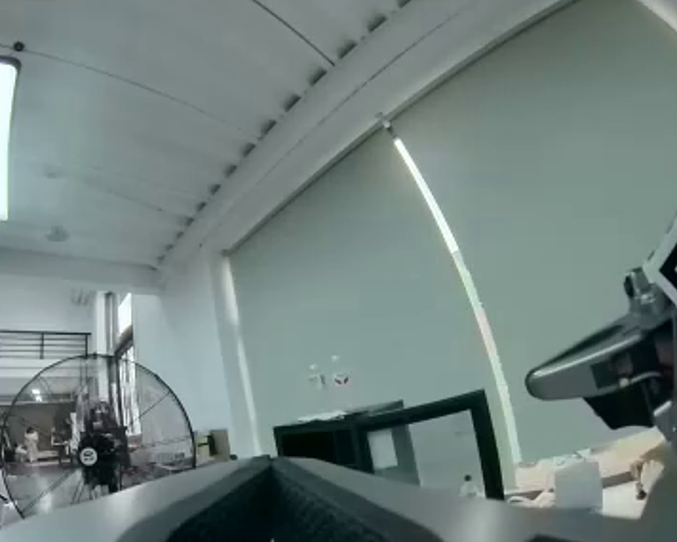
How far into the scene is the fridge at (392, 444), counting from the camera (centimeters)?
Depth: 75.3 cm.
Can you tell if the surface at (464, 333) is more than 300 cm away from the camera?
Nope.
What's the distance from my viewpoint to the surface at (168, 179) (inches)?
It's about 83.5 in away.
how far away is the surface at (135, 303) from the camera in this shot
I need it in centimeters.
It's about 376.2 cm away.
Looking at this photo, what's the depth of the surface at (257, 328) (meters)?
That's 2.287 m.
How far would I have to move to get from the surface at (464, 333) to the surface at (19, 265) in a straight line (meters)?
Roughly 3.841 m.
